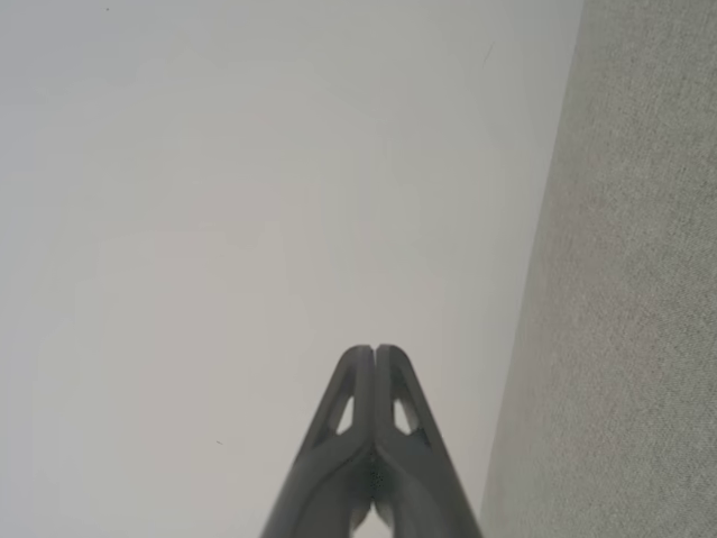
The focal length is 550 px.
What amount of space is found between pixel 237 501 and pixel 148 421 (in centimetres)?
18.2

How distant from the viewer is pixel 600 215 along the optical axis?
0.928 ft

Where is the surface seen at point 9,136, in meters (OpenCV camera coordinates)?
(-0.341, -0.129, 0.540)

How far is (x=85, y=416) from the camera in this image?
2.319 feet

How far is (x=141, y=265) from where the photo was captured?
614mm

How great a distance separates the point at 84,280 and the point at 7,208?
10.6cm

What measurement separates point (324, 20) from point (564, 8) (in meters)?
0.223

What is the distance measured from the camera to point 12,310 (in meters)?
0.630

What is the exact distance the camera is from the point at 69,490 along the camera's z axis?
0.767m

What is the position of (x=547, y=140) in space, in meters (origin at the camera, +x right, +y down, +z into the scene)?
(0.195, -0.132, 0.566)

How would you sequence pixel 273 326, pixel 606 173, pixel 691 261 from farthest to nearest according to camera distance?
pixel 273 326, pixel 606 173, pixel 691 261

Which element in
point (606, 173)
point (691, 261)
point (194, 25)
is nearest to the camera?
point (691, 261)

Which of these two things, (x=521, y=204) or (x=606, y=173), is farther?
(x=521, y=204)

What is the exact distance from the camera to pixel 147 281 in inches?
24.57

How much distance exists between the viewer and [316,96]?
21.49 inches

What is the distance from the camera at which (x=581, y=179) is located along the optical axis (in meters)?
0.310

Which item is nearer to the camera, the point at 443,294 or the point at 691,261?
the point at 691,261

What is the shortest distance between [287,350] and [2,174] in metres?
0.356

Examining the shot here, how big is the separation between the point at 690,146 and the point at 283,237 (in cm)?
45.6

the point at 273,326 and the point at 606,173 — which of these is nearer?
the point at 606,173

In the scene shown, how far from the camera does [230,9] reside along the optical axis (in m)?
0.508

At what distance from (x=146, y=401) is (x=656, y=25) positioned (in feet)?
2.198

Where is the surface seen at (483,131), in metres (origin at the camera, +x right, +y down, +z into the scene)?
(0.128, -0.140, 0.565)
